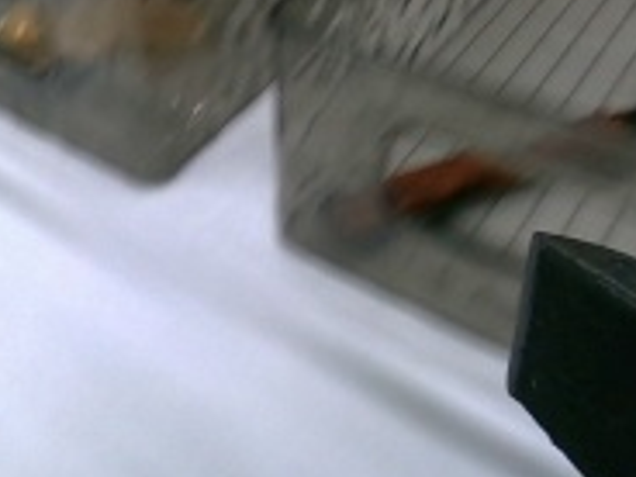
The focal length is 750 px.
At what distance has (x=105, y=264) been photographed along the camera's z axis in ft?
0.719

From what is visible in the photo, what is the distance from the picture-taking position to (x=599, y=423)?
92 millimetres

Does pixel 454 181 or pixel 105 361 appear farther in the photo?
pixel 454 181

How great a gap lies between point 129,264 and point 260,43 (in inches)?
3.60

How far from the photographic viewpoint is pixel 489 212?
0.239m

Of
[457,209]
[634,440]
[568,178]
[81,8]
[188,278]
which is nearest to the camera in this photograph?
[634,440]

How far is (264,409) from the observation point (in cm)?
19.1

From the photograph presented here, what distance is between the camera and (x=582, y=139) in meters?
0.153

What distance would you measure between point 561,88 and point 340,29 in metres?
0.104

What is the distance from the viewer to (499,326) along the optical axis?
0.652 ft

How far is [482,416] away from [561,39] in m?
0.165

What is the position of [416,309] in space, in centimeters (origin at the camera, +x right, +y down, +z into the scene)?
(2.5, 1.9, 21.3)

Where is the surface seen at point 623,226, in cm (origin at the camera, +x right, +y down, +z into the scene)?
(8.6, -0.4, 23.8)

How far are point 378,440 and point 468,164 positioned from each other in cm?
9.2

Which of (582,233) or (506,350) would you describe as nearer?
(506,350)

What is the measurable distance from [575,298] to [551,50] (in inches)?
8.74

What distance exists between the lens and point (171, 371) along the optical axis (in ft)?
0.645

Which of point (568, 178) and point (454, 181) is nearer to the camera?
point (568, 178)

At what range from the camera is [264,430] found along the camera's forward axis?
0.616 feet

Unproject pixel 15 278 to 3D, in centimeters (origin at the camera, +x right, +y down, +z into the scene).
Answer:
(-9.0, 1.2, 21.4)

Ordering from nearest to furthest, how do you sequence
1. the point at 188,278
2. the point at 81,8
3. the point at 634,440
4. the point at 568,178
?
the point at 634,440 → the point at 568,178 → the point at 81,8 → the point at 188,278

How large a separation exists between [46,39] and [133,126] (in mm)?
37

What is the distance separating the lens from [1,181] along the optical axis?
0.788ft
